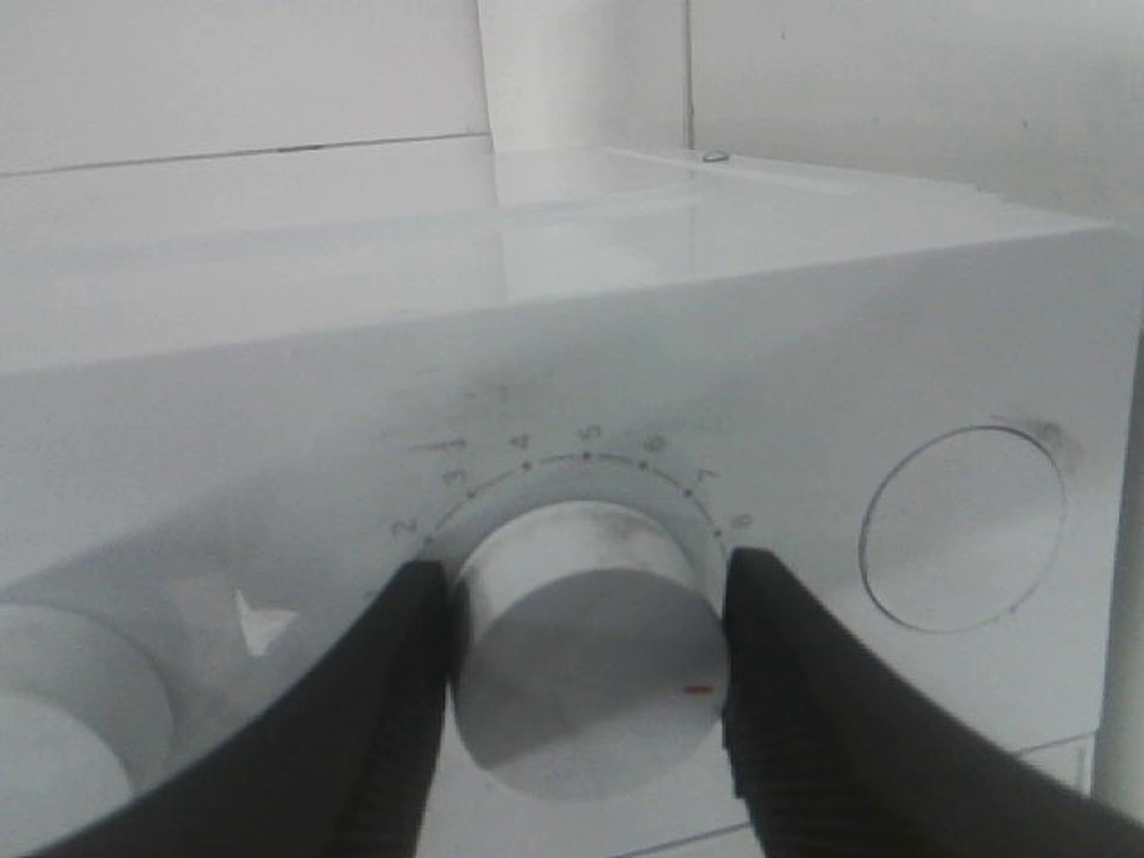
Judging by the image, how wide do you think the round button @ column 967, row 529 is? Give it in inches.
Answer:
Something like 1.4 in.
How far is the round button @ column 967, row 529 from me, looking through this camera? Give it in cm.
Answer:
Somewhere near 13.9 cm.
